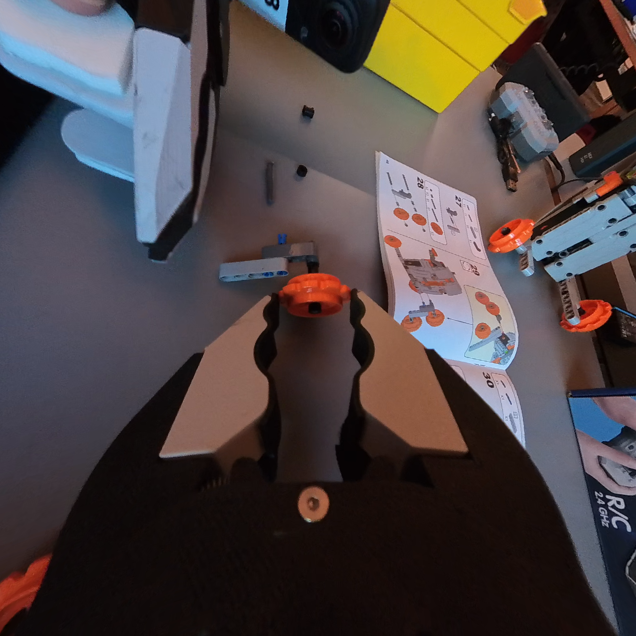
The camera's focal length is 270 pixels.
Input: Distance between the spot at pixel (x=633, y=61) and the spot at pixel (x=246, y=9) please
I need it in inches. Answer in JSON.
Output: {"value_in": 85.8}
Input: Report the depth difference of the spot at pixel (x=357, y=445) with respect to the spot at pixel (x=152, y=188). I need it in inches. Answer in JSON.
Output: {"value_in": 2.4}
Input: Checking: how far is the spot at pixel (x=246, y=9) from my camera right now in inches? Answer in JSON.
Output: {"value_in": 9.1}
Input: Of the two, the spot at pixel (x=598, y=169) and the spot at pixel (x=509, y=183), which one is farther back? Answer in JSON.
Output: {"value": "spot at pixel (x=598, y=169)"}
